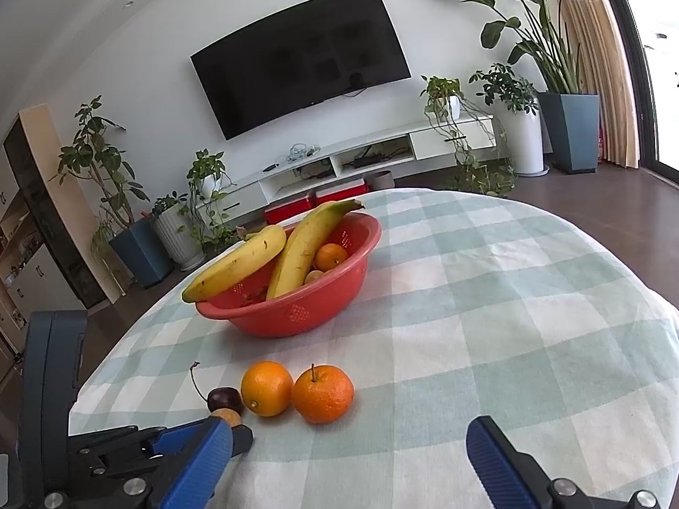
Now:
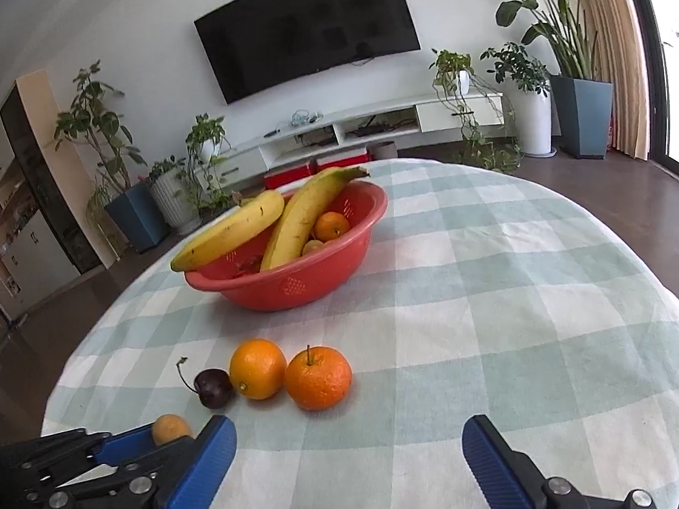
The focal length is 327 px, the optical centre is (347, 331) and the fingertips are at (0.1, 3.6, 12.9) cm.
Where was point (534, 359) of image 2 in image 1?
[522, 367]
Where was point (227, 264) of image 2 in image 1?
[235, 295]
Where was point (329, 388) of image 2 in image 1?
[333, 402]
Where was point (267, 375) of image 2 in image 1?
[276, 393]
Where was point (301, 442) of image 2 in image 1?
[309, 453]
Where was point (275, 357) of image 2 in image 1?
[283, 377]
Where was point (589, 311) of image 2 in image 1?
[573, 318]
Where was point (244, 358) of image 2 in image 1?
[254, 378]
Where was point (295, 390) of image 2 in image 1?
[302, 405]
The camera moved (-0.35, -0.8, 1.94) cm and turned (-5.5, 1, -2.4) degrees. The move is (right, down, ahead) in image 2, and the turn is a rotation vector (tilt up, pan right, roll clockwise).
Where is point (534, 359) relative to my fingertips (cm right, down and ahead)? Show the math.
In image 1: (522, 367)
Lens distortion: too large to triangulate
Depth ~ 17.4 cm
Right of the camera ~ 11.3 cm
Down from the camera ~ 1.7 cm
Offset = (right, down, depth) - fingertips = (11.3, 1.7, 17.4) - (0.1, 3.6, 12.9) = (11.2, -1.9, 4.5) cm
Between the fingers? no
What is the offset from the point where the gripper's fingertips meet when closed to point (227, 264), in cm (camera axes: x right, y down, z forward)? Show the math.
In image 1: (235, 295)
Lens distortion: small
Corrected for the turn = (235, 295) rotated by (5.5, -1, 2.4) degrees = (229, 258)
Shift in y = 258 - 264 = -6 px, too small to triangulate
Depth ~ 31.1 cm
Right of the camera ~ -12.2 cm
Down from the camera ~ -6.8 cm
Offset = (right, down, depth) - fingertips = (-12.2, -6.8, 31.1) - (0.1, 3.6, 12.9) = (-12.3, -10.4, 18.2) cm
Between the fingers? no
